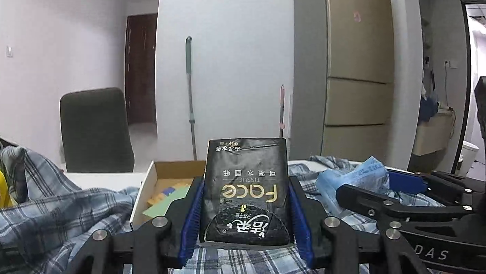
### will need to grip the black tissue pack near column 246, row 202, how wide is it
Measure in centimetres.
4.6 centimetres, roughly.

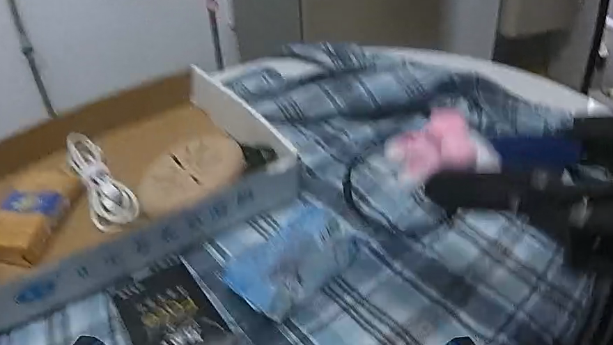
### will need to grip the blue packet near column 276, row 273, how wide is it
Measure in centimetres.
3.9 centimetres, roughly.

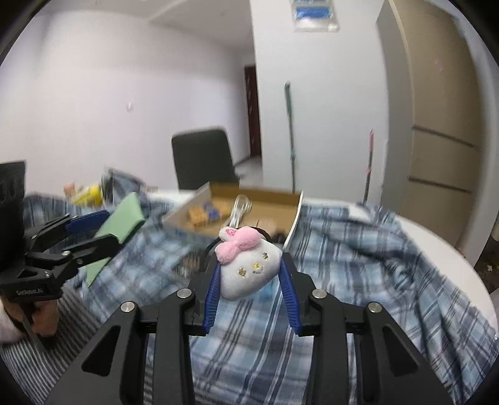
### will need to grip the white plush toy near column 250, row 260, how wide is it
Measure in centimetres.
3.5 centimetres, roughly.

